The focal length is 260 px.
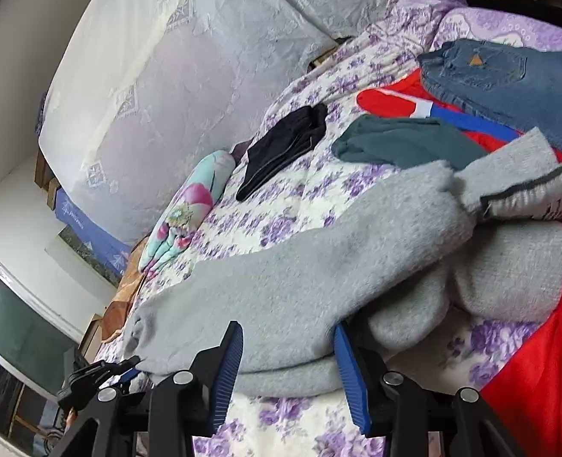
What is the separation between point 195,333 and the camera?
30.8cm

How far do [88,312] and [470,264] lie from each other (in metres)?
2.30

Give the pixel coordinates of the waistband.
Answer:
[532, 193]

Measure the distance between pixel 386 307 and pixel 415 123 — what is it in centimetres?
22.6

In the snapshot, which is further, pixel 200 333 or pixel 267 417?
pixel 200 333

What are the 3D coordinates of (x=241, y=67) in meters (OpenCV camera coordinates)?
(-0.138, -0.563, 0.786)

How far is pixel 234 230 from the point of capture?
21.93 inches

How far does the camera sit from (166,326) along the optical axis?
1.338ft

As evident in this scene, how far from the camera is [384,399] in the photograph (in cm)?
6.3

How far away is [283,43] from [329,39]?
5.71 inches

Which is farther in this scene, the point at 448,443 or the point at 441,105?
the point at 441,105

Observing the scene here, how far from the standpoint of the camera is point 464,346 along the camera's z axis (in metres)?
0.11

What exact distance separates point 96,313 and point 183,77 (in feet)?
6.01

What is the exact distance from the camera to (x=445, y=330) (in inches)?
4.95

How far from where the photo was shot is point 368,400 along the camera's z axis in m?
0.06

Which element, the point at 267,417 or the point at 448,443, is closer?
the point at 448,443

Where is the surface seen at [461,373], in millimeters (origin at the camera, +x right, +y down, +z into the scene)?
(98, 74, 101)

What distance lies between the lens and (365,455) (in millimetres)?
103
